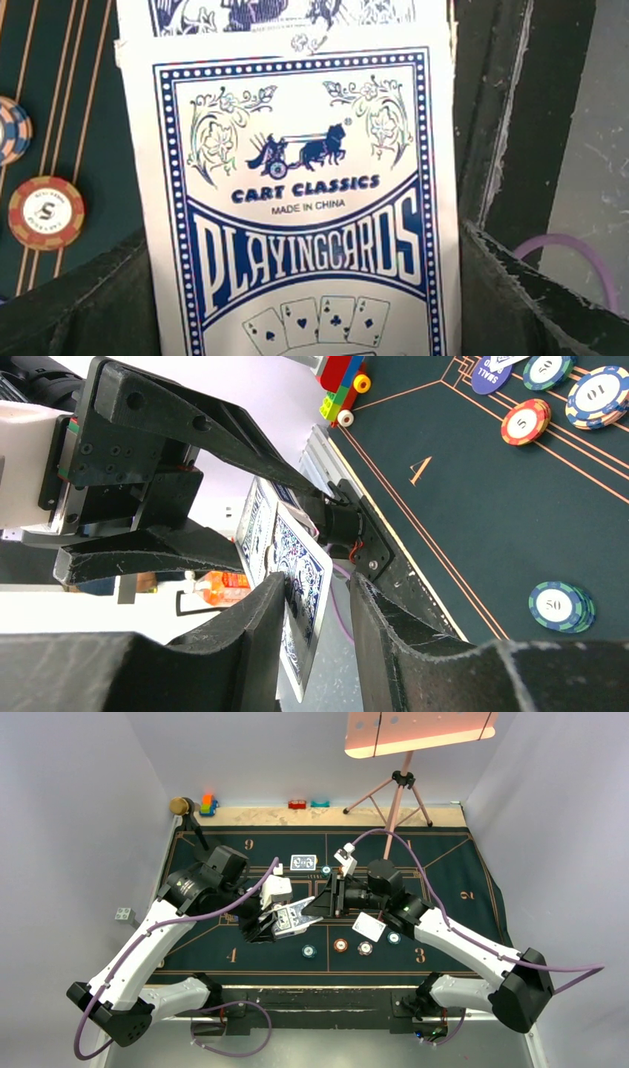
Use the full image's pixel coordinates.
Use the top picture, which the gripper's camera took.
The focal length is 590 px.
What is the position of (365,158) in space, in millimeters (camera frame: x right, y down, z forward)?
(11, -4, 119)

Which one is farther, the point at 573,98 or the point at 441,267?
the point at 573,98

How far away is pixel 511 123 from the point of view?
0.391m

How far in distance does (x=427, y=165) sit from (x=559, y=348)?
2.24 inches

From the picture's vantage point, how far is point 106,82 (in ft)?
1.169

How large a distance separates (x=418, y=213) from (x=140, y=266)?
5.5 centimetres

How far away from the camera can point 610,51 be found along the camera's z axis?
39.4 centimetres

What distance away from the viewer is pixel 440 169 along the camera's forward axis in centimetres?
12.2

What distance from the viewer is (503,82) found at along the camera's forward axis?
387mm

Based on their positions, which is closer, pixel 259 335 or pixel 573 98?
pixel 259 335

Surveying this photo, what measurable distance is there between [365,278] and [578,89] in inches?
13.06

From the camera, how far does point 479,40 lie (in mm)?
384

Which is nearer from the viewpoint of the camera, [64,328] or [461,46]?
[64,328]

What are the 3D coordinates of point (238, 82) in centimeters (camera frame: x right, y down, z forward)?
(-1.4, -1.8, 11.2)

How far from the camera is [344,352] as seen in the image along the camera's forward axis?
0.072m

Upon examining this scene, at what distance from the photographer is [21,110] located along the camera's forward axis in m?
0.343
